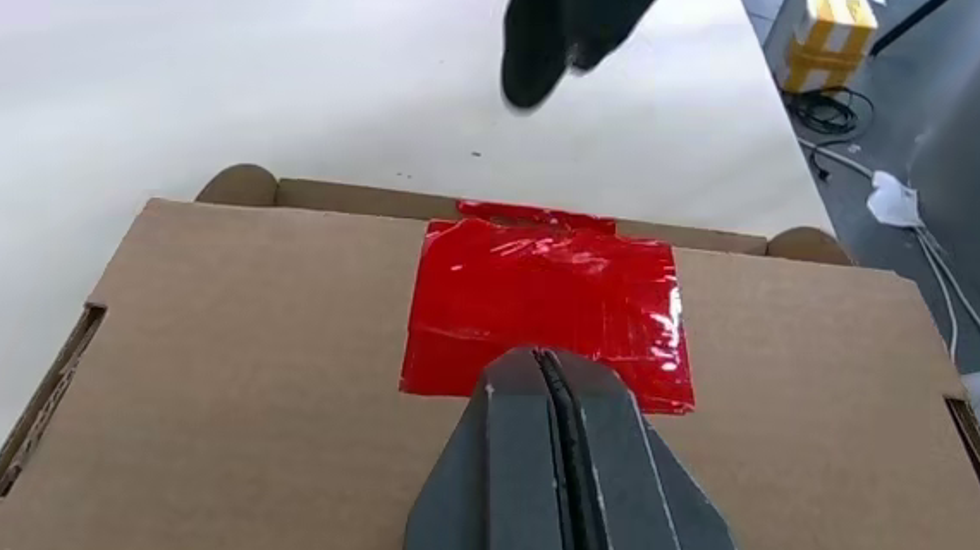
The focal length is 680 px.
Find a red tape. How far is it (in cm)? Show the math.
Location: (590, 293)
Endpoints: (413, 304), (681, 324)
Size in pixels = √((681 - 413)² + (324 - 304)²) = 269 px
True size ≈ 4.6 cm
Distance from the camera = focal length · true size / size in pixels = 680 · 4.6 / 269 = 11.6 cm
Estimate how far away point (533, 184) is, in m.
0.250
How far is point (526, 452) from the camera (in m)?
0.067
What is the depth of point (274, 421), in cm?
10.0
